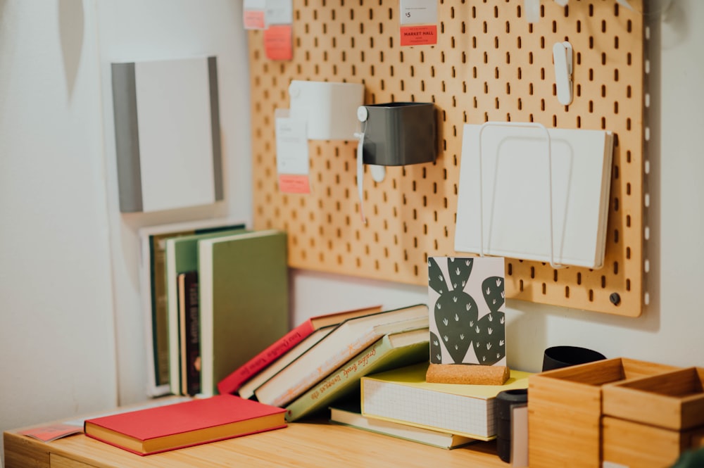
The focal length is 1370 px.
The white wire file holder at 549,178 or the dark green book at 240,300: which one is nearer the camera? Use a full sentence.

Of the white wire file holder at 549,178 and the dark green book at 240,300, the lower depth value goes to the white wire file holder.

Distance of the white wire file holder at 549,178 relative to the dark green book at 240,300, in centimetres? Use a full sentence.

The direct distance between the dark green book at 240,300 and the white wire file holder at 549,178 works out to 45.8 cm.

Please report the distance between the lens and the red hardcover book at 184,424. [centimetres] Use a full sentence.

The depth of the red hardcover book at 184,424 is 152.2 cm.

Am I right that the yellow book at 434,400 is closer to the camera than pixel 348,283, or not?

Yes

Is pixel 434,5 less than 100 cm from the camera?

No

